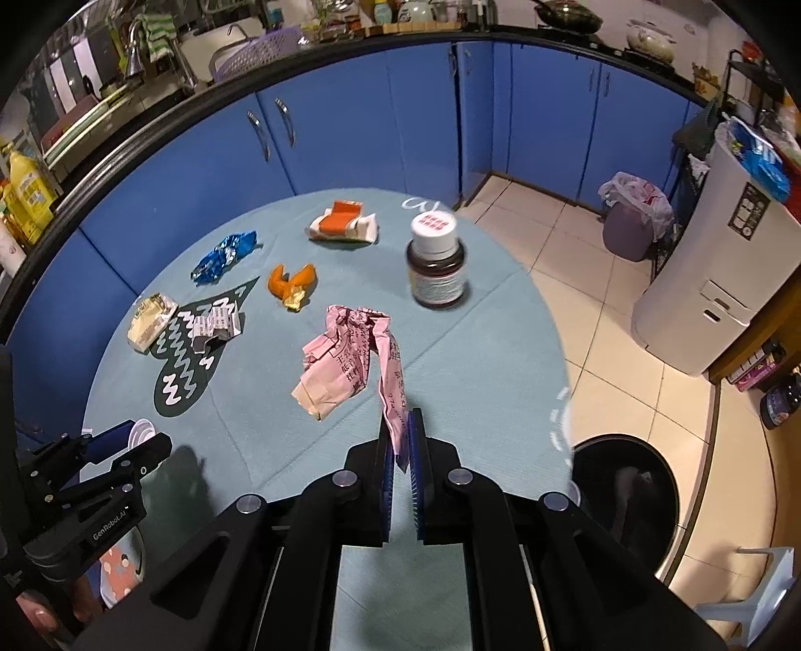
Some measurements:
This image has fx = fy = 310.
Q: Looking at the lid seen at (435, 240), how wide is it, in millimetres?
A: about 29 millimetres
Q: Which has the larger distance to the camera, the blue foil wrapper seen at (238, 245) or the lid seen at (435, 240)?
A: the blue foil wrapper
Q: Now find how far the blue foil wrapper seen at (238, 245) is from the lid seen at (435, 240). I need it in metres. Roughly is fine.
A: about 0.24 metres
